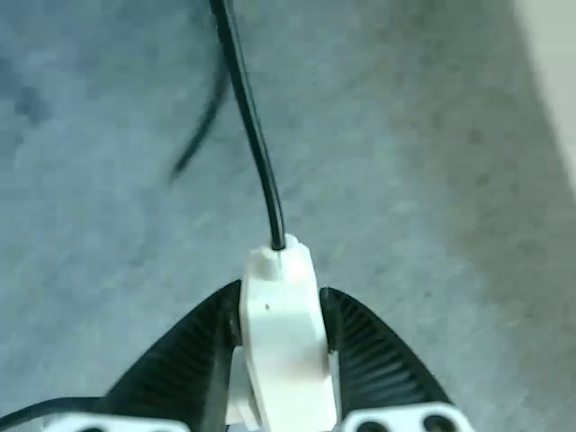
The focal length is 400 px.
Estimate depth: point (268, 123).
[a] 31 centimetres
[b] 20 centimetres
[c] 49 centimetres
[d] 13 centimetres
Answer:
[b]
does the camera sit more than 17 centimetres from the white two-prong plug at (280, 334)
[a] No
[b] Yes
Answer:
[a]
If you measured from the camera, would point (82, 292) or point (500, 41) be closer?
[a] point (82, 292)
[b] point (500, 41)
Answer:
[a]
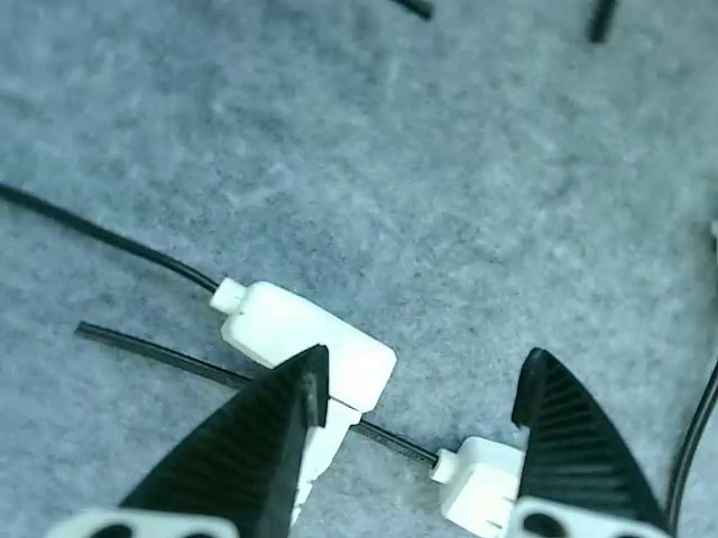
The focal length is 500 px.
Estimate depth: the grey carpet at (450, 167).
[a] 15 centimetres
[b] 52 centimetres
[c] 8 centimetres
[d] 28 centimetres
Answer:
[a]
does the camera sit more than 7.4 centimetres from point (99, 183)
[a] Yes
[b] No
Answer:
[a]
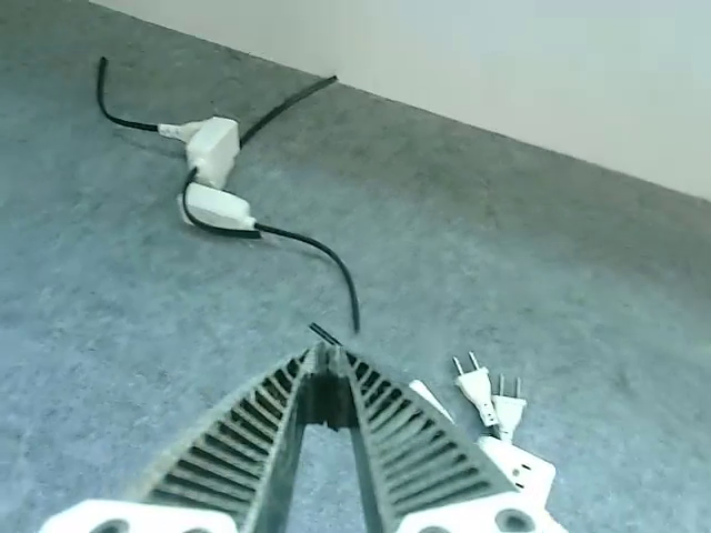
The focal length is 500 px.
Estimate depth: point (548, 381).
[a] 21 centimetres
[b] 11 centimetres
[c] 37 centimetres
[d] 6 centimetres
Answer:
[c]
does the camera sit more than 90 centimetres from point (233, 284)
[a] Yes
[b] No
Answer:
[b]
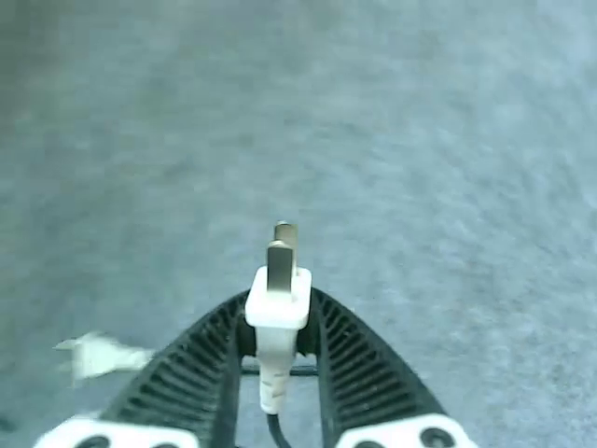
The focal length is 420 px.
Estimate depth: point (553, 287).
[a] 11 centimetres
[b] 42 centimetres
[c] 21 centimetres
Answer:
[c]
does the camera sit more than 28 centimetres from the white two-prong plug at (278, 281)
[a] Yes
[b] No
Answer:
[b]
